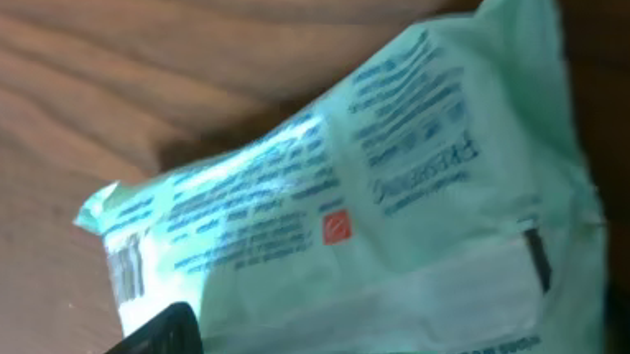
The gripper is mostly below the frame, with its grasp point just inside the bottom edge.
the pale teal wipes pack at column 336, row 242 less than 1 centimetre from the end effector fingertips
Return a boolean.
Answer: false
